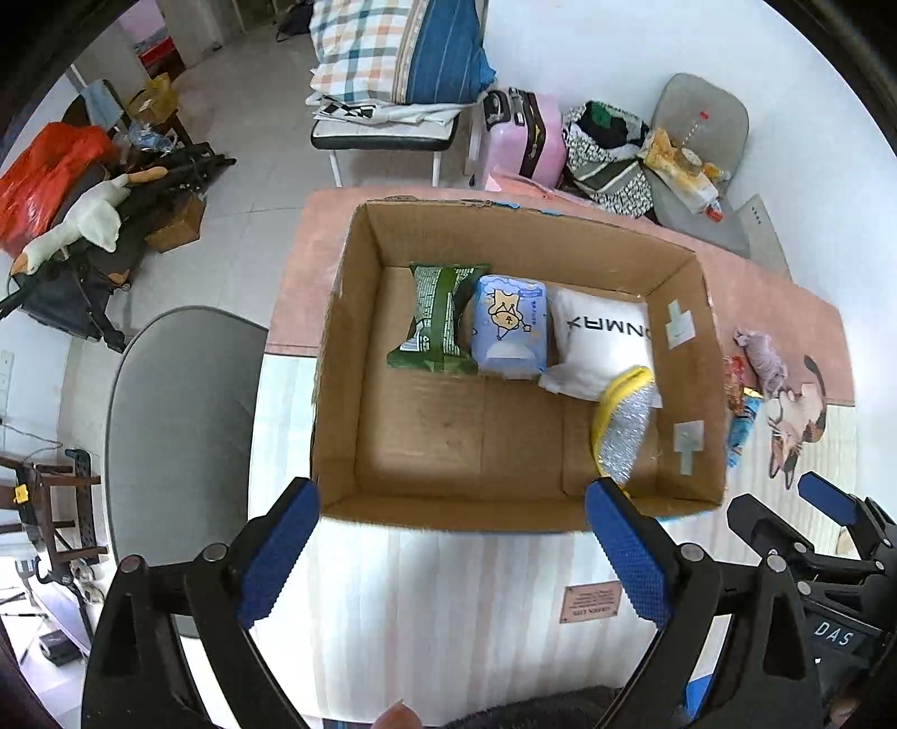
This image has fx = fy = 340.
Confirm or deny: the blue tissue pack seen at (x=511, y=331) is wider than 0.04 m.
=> yes
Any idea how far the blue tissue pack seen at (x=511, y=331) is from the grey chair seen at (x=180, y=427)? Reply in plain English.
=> Straight-line distance, the blue tissue pack seen at (x=511, y=331) to the grey chair: 0.342 m.
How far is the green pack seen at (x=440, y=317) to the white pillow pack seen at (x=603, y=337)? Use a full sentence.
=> In the real scene, the green pack seen at (x=440, y=317) and the white pillow pack seen at (x=603, y=337) are separated by 0.148 m, point to point.
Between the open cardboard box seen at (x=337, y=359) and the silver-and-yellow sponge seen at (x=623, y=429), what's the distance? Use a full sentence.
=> The real-world distance between the open cardboard box and the silver-and-yellow sponge is approximately 0.246 m.
